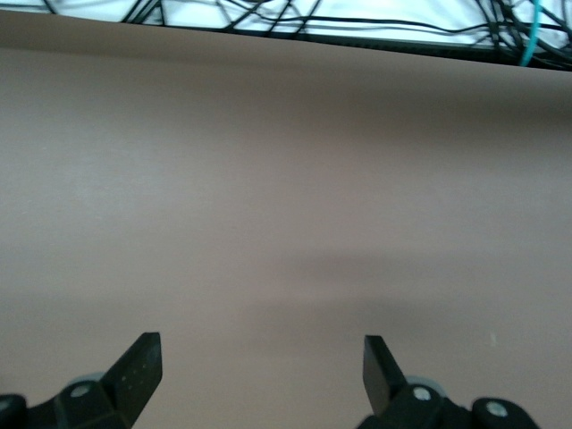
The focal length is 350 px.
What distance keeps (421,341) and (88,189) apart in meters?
0.44

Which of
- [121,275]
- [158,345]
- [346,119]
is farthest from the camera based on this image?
[346,119]

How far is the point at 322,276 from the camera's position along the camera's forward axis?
42.2 centimetres

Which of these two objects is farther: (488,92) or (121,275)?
(488,92)

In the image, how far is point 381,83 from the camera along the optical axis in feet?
1.43

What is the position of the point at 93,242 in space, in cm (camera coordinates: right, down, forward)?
(-22.5, 3.1, 39.6)

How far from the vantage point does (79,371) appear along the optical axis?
1.289 feet

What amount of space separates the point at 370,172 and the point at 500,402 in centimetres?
35.3

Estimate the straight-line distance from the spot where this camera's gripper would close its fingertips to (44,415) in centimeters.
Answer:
8.8

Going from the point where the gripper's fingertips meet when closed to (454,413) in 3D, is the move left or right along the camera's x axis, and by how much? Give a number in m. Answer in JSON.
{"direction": "right", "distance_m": 0.060}

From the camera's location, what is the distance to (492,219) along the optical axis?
446 mm

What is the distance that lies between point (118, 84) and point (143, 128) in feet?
0.19

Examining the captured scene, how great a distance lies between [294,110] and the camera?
42.2 cm

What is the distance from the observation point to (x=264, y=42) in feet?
1.38

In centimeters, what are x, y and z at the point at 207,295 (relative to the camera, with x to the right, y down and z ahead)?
(-9.5, 9.4, 40.8)

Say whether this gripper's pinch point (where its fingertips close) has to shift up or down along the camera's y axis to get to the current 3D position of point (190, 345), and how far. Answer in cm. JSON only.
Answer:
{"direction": "down", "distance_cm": 9.3}

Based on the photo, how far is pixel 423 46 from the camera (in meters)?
0.45

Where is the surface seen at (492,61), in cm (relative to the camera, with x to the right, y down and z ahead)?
(27.5, -20.9, 46.2)

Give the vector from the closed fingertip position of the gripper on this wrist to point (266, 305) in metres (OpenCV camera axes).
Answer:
(-0.015, 0.047, 0.251)

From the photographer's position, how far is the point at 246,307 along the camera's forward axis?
41.3cm

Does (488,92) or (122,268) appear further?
(488,92)

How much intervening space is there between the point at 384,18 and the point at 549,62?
0.24 m

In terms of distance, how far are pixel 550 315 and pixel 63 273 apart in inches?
23.93

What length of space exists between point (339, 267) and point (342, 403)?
6.58 inches

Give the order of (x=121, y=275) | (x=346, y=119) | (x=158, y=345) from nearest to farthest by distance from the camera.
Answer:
(x=158, y=345), (x=121, y=275), (x=346, y=119)

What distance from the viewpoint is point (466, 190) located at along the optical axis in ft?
1.45

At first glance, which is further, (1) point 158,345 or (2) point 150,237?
(2) point 150,237
